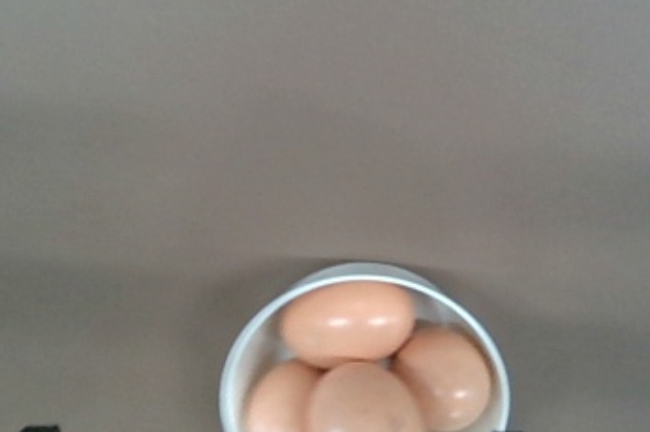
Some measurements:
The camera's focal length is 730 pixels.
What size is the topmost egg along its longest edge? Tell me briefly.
Approximately 5.7 cm.
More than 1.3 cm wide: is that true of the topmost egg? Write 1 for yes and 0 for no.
1
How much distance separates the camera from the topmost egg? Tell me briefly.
Roughly 30.2 cm from the viewpoint.
